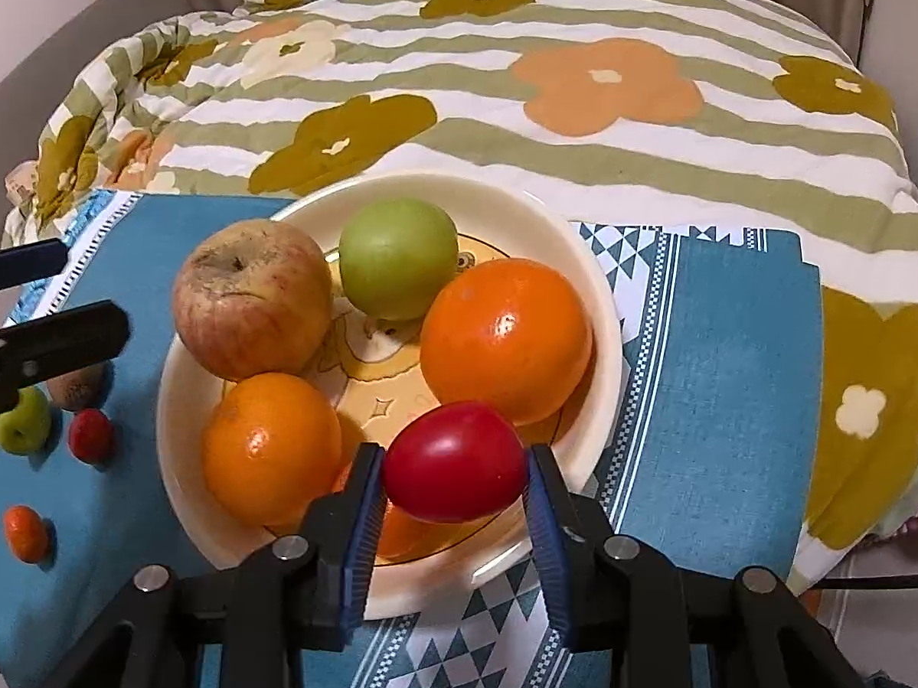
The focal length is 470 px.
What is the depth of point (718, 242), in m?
0.20
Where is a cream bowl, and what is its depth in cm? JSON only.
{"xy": [604, 308], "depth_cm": 16.1}
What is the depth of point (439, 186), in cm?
21.9
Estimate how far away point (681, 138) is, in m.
0.50
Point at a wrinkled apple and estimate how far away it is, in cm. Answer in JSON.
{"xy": [256, 297], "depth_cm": 16.3}
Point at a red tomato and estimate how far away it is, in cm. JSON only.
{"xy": [455, 461], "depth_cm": 10.2}
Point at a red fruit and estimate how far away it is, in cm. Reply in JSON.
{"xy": [91, 435], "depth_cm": 20.7}
